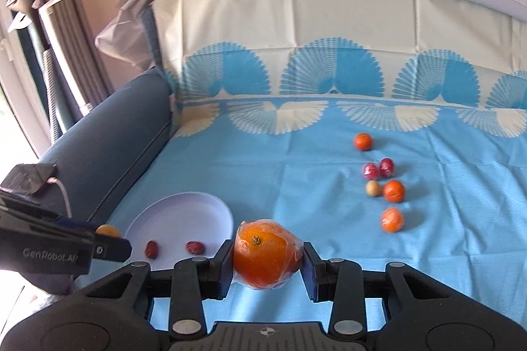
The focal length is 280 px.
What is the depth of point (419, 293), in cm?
7.6
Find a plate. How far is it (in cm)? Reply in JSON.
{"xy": [180, 218], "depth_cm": 46.8}
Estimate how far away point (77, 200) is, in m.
0.42
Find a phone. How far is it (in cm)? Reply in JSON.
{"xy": [36, 180], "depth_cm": 36.8}
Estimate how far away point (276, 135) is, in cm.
63.0
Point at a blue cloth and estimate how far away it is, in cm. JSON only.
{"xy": [483, 208], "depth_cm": 36.5}
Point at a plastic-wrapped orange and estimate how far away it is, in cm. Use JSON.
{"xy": [267, 252], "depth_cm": 11.7}
